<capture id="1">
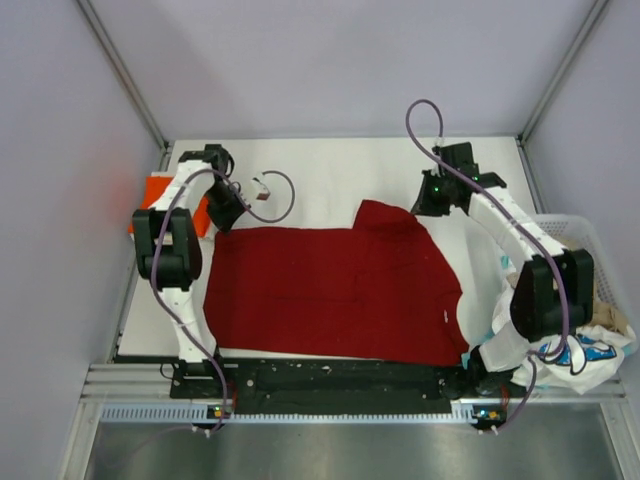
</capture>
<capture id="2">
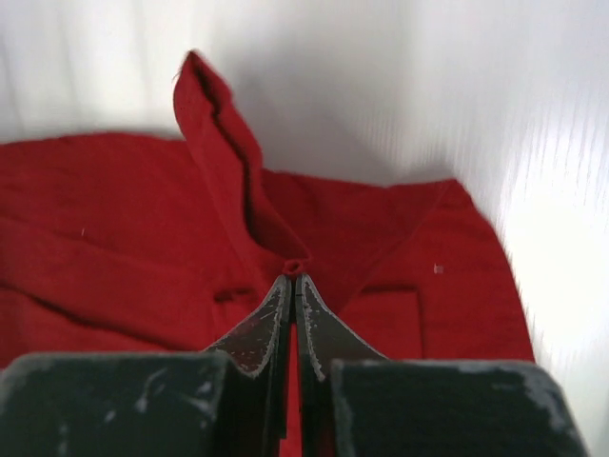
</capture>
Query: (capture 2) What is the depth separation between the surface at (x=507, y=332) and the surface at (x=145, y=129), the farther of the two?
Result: 7.5 cm, approximately.
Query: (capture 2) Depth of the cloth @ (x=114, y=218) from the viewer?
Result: About 37.1 cm from the camera.
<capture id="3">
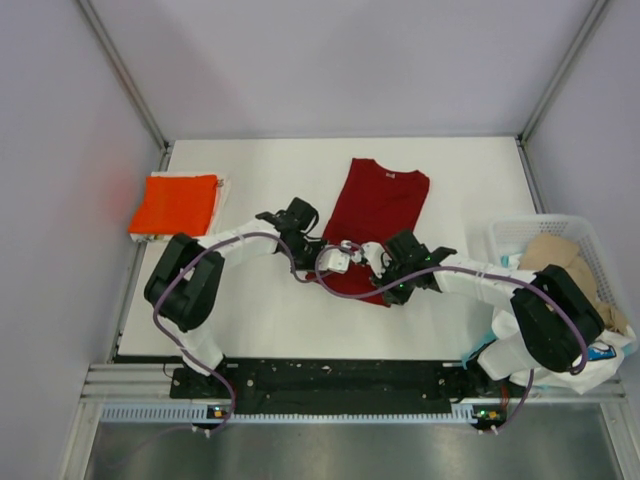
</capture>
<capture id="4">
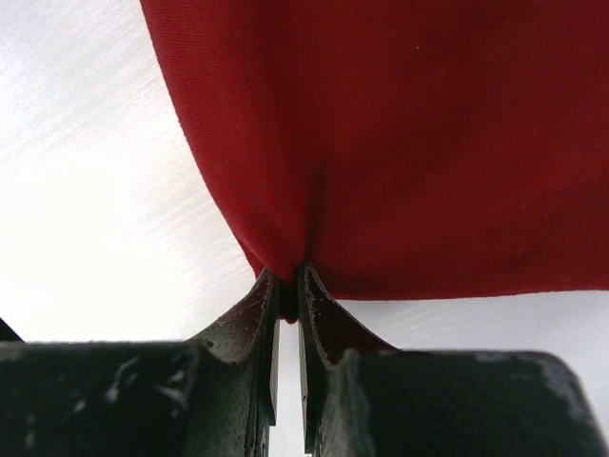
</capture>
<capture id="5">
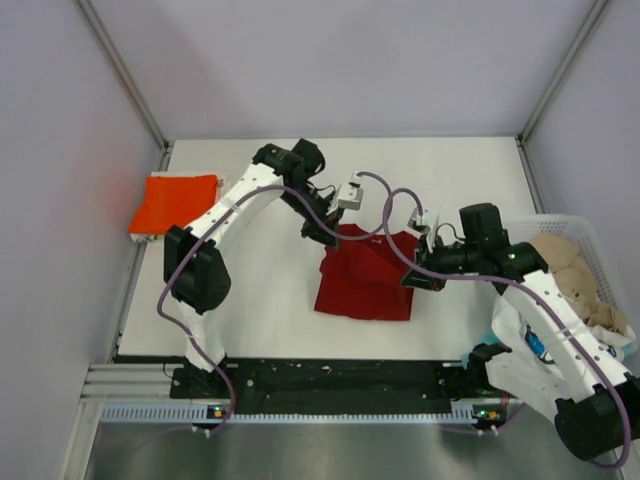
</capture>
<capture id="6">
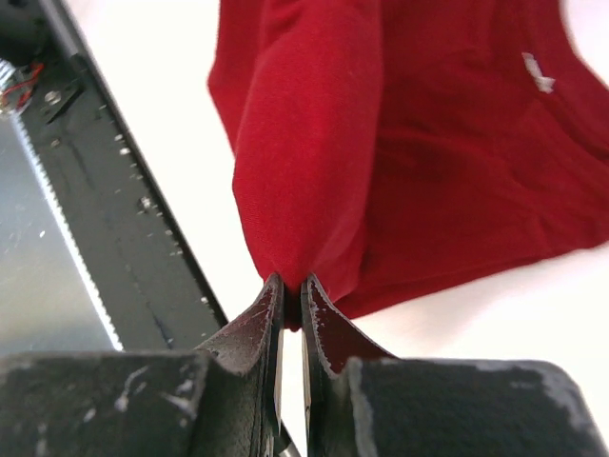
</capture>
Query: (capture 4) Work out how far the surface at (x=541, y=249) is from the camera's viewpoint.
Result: 14.2 cm or so.
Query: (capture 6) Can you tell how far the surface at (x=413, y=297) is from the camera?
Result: 28.5 cm from the camera.
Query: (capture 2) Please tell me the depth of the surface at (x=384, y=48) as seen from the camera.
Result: Close to 23.9 cm.
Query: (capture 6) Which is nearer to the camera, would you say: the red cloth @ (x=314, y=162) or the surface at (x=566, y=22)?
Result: The nearer one is the red cloth @ (x=314, y=162).
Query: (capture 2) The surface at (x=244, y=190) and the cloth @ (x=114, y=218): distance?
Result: That's roughly 23.8 cm.
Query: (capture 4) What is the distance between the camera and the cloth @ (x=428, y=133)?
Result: I'd say 13.1 cm.
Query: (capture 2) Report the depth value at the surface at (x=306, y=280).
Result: It's about 13.2 cm away.
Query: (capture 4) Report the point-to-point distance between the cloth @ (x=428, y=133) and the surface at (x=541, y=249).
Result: I'd say 6.4 cm.
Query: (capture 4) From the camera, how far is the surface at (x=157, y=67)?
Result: 12.9 cm, roughly.
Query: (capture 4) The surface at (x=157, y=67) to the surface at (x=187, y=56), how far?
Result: It comes to 1.5 cm.
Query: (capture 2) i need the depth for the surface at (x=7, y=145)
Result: Somewhere near 40.8 cm.
